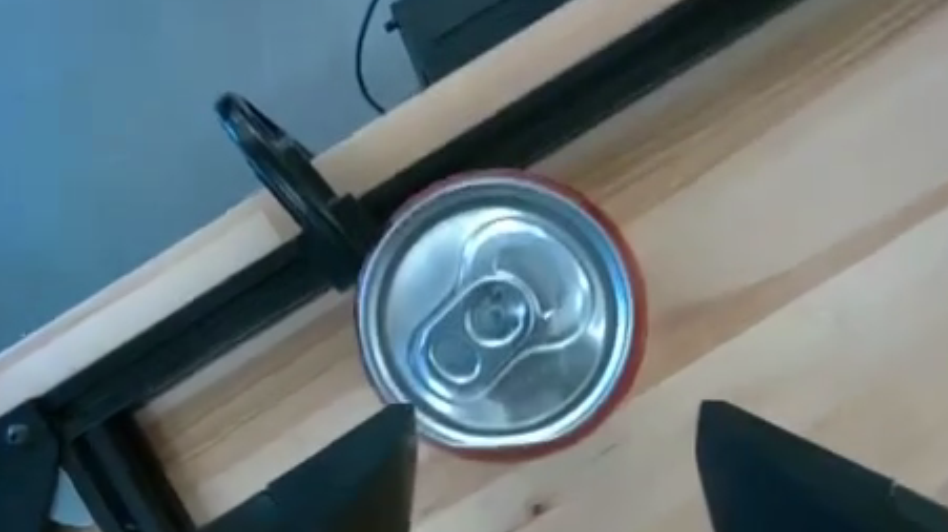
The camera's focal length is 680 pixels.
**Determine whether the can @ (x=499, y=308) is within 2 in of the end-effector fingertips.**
yes

